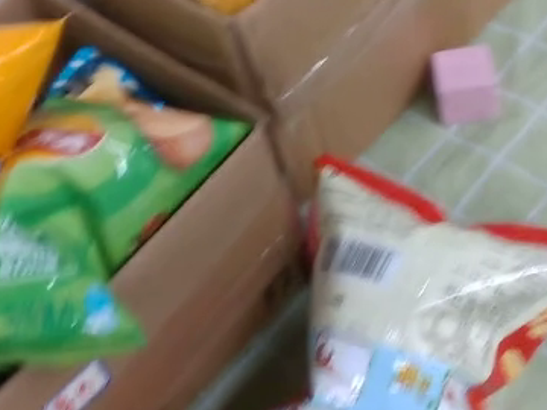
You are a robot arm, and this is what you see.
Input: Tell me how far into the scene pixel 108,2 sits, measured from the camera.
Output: 552 mm.
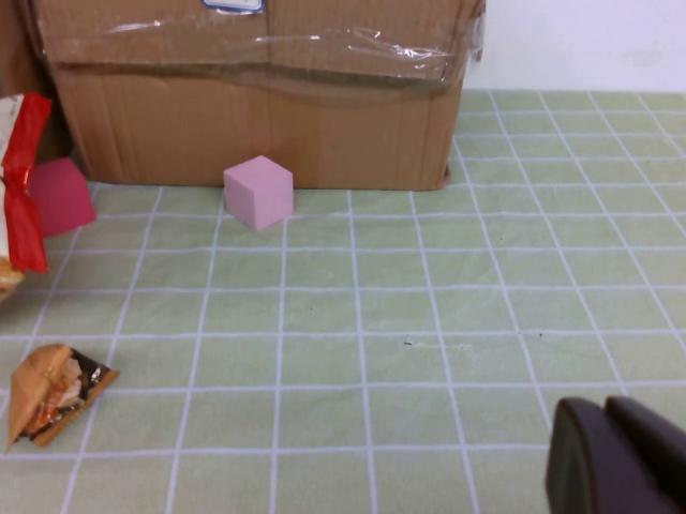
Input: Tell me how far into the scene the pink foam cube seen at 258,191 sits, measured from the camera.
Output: 491 mm.
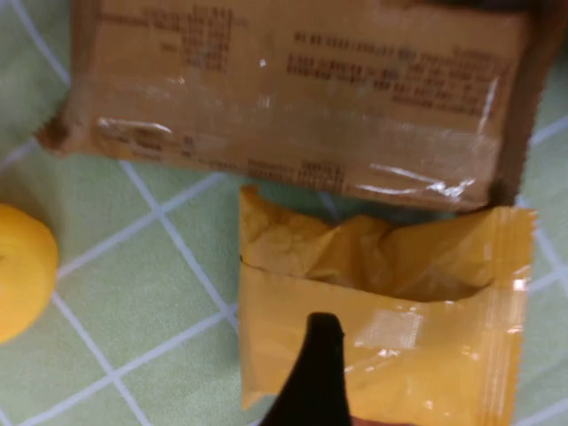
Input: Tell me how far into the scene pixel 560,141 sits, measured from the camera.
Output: 154 mm.
